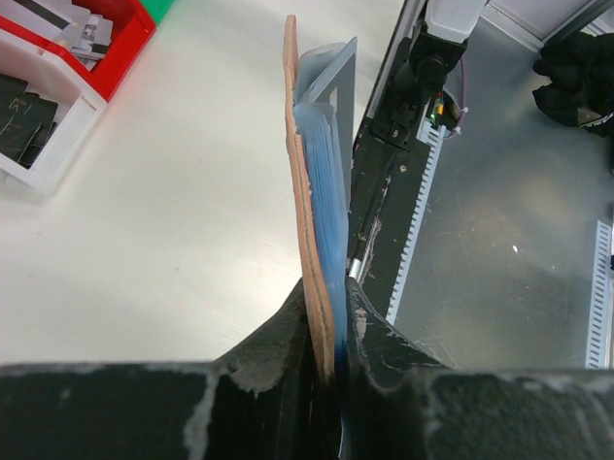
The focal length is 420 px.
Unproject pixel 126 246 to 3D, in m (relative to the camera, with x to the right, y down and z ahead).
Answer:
(-0.194, 0.017, 0.466)

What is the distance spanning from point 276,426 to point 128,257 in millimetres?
443

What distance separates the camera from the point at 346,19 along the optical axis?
25.43 inches

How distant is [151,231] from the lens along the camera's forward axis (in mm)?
478

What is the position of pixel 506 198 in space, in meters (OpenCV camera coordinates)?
(0.322, -0.051, 0.656)

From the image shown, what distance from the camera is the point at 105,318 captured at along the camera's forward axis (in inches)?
17.39

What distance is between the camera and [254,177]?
1.745 ft

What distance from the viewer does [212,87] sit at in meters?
0.546

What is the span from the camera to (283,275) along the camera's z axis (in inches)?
20.12

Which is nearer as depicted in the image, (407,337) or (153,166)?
(153,166)

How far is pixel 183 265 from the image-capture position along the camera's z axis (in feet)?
1.571

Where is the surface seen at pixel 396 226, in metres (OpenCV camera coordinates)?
(0.125, -0.005, 0.577)

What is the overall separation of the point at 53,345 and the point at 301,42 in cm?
49.0

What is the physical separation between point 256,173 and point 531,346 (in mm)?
468

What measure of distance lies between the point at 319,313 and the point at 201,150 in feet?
1.507

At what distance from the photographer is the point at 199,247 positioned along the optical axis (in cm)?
48.9

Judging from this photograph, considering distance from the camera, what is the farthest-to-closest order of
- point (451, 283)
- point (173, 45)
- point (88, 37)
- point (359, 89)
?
point (359, 89) > point (451, 283) > point (173, 45) > point (88, 37)

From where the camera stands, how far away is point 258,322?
48.7 centimetres

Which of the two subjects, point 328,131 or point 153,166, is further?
point 153,166

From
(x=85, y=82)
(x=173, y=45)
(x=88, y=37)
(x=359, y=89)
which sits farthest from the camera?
(x=359, y=89)

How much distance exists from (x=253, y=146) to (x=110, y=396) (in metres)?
0.524

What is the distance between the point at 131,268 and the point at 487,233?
1.615 ft

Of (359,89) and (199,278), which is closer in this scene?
(199,278)
